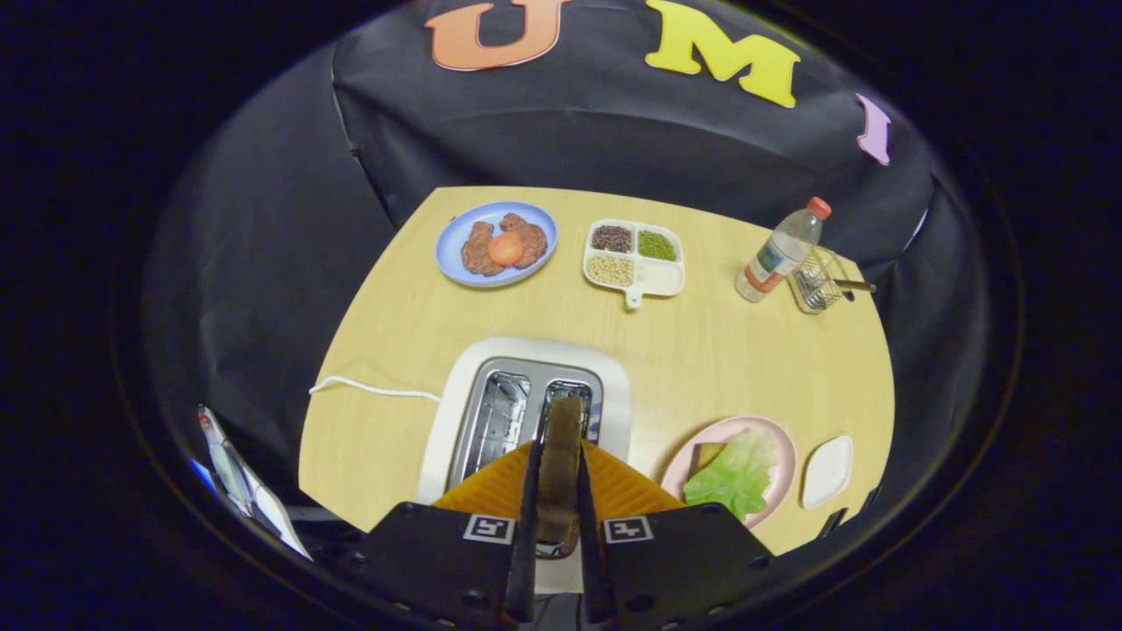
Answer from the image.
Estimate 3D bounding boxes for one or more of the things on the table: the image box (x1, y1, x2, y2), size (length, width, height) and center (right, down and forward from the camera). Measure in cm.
1. blue plate: [435, 202, 557, 287], [20.5, 19.7, 3.4], [-10.7, -14.0, 44.4] cm

